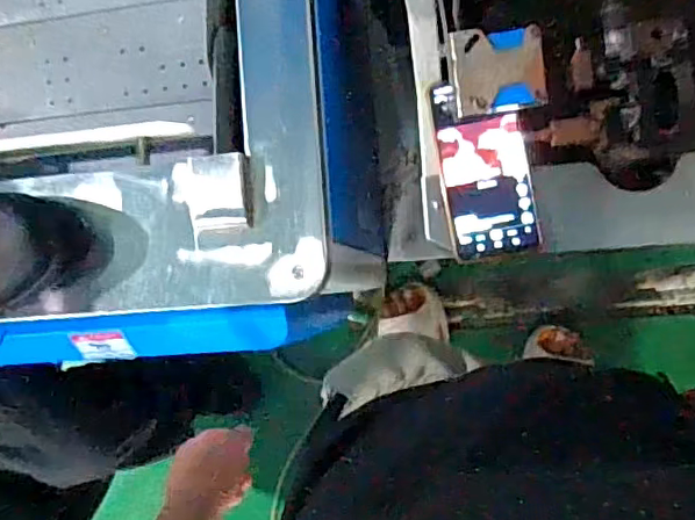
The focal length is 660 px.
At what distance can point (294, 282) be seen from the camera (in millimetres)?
696

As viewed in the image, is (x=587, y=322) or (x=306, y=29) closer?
(x=306, y=29)

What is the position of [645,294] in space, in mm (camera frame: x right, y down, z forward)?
(619, 71, 1371)

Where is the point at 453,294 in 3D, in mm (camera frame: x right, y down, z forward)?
(227, 73, 1408)

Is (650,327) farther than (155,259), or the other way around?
(650,327)

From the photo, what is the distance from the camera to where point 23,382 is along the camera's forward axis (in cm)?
90.4

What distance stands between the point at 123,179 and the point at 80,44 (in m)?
0.214

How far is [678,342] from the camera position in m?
1.383

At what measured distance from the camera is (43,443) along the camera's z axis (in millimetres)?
919

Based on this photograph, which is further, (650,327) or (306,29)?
(650,327)

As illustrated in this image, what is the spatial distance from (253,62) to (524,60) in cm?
36.5

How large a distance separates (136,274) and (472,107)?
438mm

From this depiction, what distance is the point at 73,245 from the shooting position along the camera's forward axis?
0.724 meters

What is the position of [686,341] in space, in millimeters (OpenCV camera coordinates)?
(708, 171, 1382)

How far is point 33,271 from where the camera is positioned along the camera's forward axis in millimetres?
710

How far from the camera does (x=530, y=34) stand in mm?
442

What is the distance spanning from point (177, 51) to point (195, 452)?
471mm

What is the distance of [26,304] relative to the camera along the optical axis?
713 mm

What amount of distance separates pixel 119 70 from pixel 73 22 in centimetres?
8.4

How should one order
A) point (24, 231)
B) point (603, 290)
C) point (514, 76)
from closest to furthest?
point (514, 76)
point (24, 231)
point (603, 290)

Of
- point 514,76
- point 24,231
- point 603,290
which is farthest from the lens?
point 603,290

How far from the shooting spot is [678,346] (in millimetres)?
1383

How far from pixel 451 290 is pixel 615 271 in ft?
1.111
